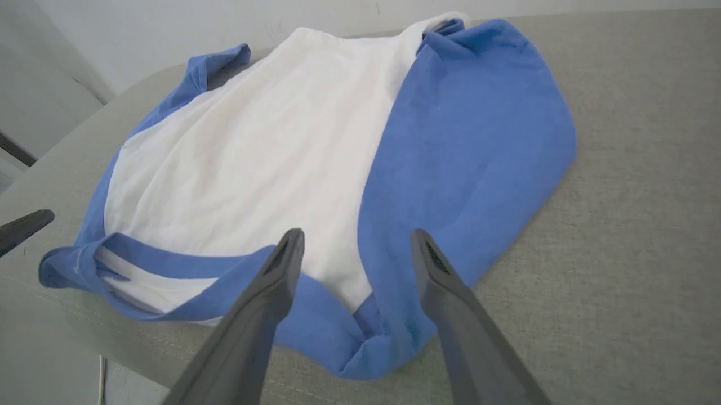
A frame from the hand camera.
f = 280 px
- how far is it the spot at pixel (x=258, y=353) to the spot at pixel (x=518, y=338)
I need it in centimeters. Round it. Tell me briefly.
- approx 13 centimetres
- Give me the depth of the spot at pixel (x=617, y=171). I need it in centimeters. Round it. Tell me briefly.
- Close to 18 centimetres.
- If I drew a straight line from the spot at pixel (x=330, y=63) to the spot at pixel (x=529, y=215), how long would it be (centimeters)? Round it. Answer in a sentence.
- I get 29 centimetres.
- What's the distance from my viewpoint to the spot at pixel (x=529, y=215) (centimeters)? Round it. Answer in a sentence.
- I'd say 17 centimetres.
